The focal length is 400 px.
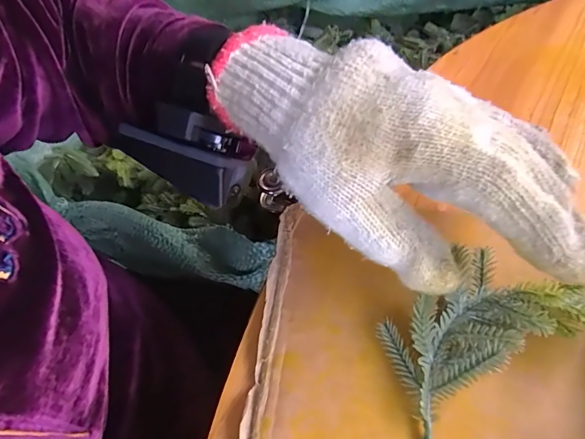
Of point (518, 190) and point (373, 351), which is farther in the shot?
point (373, 351)

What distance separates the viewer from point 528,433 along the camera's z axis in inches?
6.53

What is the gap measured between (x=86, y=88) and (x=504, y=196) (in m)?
0.234

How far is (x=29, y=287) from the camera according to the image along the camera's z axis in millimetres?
188

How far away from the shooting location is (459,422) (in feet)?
0.554

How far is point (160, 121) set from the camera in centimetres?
21.1

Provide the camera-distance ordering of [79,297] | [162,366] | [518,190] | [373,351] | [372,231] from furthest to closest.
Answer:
[162,366], [79,297], [373,351], [372,231], [518,190]

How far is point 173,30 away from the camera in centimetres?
21.4

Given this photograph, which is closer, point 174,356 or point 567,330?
point 567,330

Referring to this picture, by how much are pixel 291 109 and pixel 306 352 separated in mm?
114

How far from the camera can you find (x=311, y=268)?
0.732 feet

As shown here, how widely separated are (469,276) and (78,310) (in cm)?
19.5

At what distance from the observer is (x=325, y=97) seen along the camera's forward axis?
164 mm

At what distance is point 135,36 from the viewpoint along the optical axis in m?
0.229

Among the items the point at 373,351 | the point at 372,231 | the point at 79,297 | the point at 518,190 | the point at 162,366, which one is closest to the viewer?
the point at 518,190

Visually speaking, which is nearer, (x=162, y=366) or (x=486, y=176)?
(x=486, y=176)

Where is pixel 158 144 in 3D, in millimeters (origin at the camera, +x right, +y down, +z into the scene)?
(-68, -38, 211)

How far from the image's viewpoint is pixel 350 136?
159mm

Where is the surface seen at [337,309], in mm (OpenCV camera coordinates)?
(24, 47, 207)

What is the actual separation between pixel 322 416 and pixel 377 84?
143mm

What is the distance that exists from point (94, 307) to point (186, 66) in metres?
0.136

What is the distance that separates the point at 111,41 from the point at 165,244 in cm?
14.0

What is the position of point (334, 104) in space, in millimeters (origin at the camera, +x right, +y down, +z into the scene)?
(17, -46, 162)
